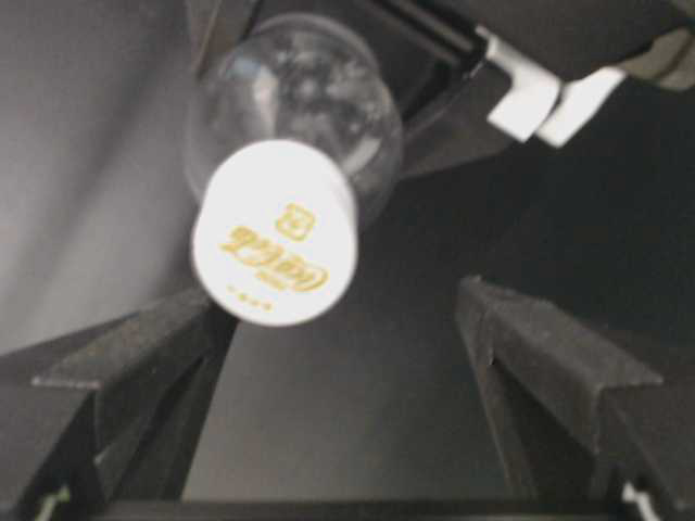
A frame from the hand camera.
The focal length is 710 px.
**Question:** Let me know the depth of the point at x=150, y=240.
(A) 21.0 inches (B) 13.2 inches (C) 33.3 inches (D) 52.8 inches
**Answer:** B

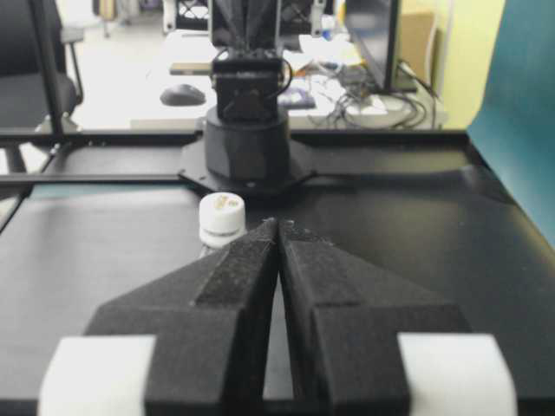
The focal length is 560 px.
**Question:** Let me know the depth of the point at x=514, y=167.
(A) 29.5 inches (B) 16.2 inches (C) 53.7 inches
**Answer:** A

